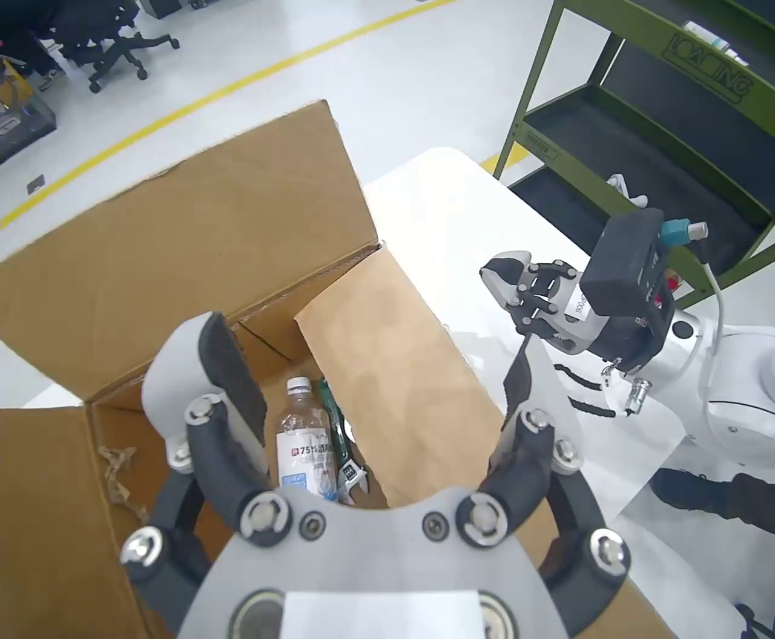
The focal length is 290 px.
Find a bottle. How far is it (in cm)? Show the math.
Location: (305, 455)
Edge pixels: (276, 441), (329, 438)
Span in pixels = √((329 - 276)² + (441 - 438)²) = 53 px
Physical span ≈ 6.0 cm
Depth = focal length × physical span / span in pixels = 290 × 6.0 / 53 = 32.8 cm
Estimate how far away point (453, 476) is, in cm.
22.0
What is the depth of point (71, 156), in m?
1.495
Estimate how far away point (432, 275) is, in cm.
45.0
